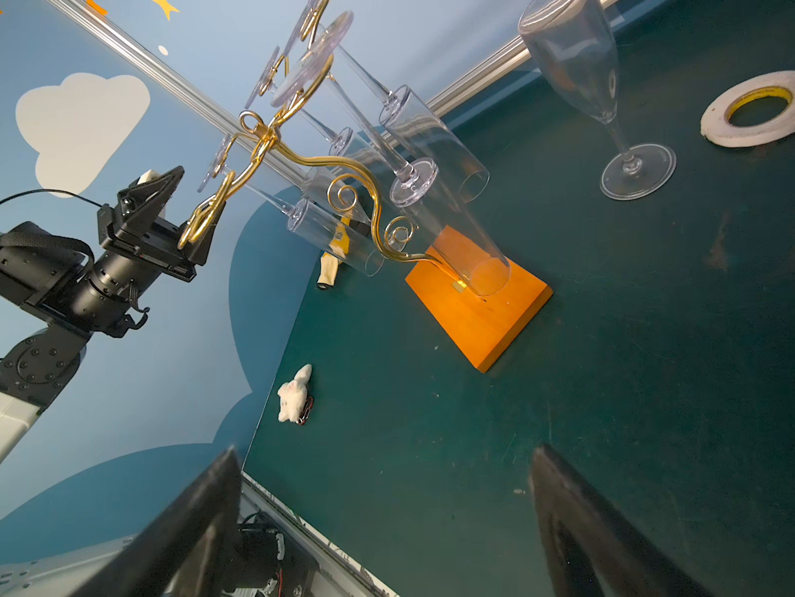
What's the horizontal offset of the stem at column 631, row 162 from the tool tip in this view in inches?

11.2 right

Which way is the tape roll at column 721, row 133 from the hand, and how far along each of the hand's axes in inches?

12.9 right; 2.2 up; 10.6 forward

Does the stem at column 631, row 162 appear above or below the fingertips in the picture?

above

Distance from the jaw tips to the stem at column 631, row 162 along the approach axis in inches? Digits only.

12.4

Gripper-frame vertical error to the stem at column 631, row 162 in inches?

0.9 up

